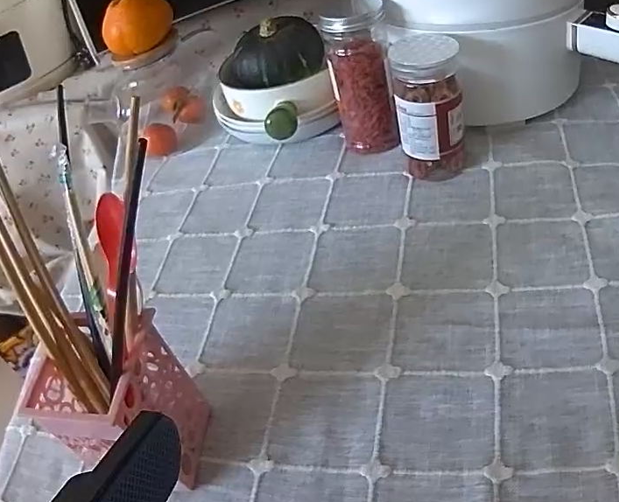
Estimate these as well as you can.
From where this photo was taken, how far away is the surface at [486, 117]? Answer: 47.5 cm
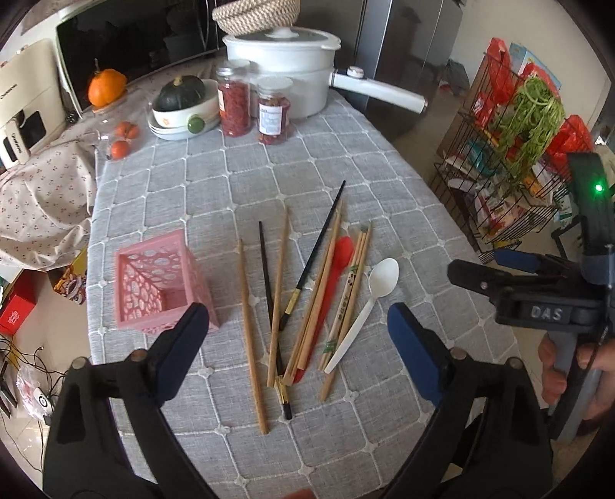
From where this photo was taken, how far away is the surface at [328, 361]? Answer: 22.7 cm
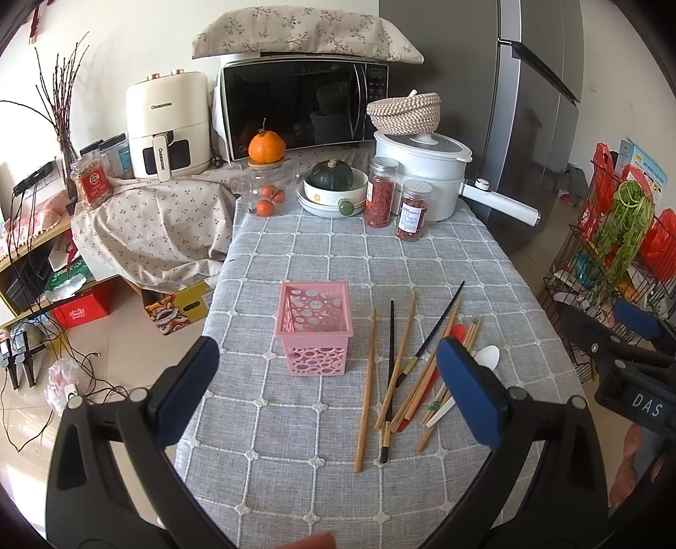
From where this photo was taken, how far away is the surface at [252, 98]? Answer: 49.3 cm
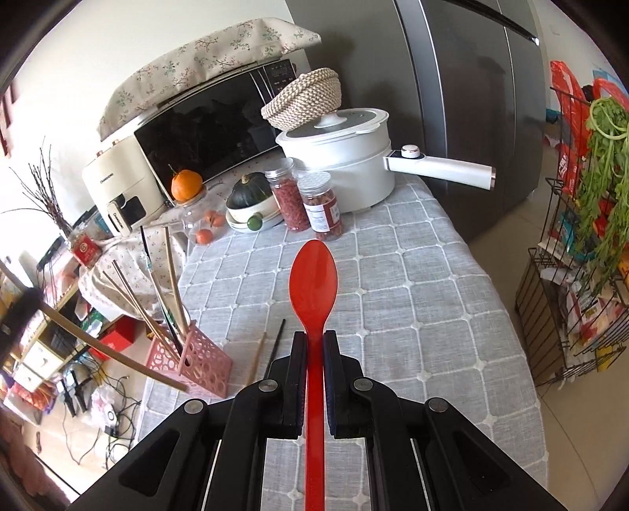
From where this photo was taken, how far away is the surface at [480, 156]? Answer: 48.2 cm
